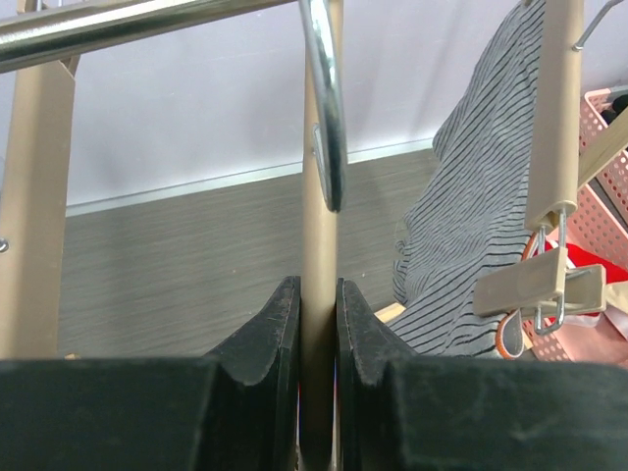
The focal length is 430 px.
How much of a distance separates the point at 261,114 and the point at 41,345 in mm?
543

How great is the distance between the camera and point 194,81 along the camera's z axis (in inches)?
22.30

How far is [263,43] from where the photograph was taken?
0.546 meters

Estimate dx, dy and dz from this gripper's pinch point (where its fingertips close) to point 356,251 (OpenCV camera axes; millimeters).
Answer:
(70, 8, 548)

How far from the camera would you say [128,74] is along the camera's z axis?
1.740 feet

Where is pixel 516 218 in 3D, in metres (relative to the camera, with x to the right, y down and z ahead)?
(0.124, -0.010, 0.256)

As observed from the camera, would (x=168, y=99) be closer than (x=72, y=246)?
Yes

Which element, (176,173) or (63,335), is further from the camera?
(176,173)

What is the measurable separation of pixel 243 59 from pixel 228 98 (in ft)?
0.223

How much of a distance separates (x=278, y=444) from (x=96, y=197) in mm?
740

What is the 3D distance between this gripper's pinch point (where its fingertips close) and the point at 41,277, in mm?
101

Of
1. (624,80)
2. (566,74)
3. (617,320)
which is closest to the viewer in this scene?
(566,74)

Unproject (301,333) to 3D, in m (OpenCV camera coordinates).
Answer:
(-0.003, 0.026, 0.114)

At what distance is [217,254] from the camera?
2.222 feet

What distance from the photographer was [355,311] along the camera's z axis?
0.352 feet

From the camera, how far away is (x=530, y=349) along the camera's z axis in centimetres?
61.8

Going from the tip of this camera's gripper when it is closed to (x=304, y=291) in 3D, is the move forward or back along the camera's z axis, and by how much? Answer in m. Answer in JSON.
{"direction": "back", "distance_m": 0.033}

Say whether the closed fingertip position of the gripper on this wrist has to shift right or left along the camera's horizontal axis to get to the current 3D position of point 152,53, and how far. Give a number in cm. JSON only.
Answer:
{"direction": "left", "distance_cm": 19.6}

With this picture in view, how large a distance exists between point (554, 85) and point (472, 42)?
1.645ft

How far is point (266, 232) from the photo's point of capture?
702mm

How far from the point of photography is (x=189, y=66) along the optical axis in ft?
1.788

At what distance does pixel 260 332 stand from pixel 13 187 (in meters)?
0.116

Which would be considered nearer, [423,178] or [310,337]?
[310,337]

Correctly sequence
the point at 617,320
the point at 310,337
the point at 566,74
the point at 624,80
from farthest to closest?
the point at 624,80 → the point at 617,320 → the point at 566,74 → the point at 310,337

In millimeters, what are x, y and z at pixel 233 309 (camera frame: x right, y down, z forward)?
(-122, 111, 638)

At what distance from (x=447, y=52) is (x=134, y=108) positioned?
0.467 m

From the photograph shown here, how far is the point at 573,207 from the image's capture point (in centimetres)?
19.0
